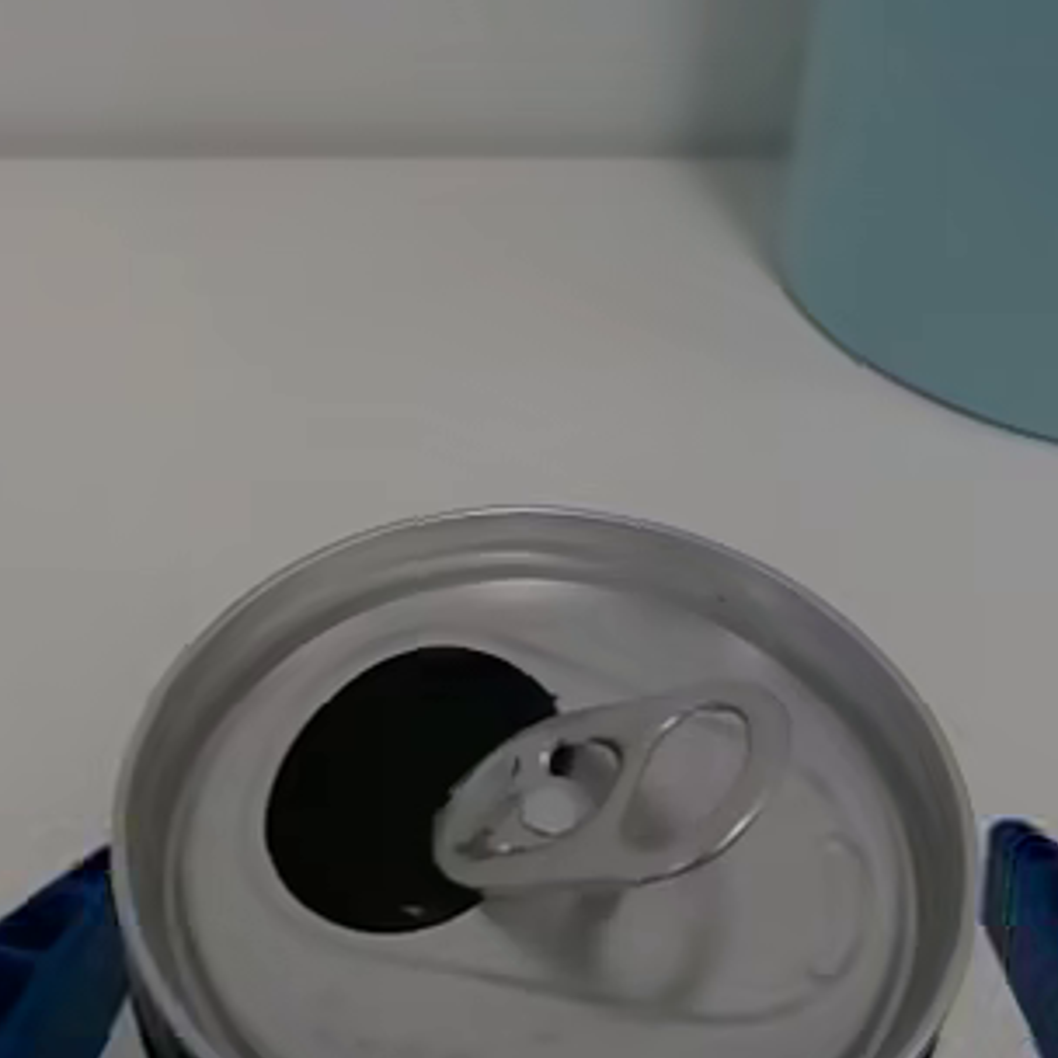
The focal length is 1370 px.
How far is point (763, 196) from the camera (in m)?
0.384
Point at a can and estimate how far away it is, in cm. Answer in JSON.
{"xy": [516, 1017], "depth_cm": 7.6}
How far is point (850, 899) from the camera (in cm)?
8.5
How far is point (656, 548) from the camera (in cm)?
10.5
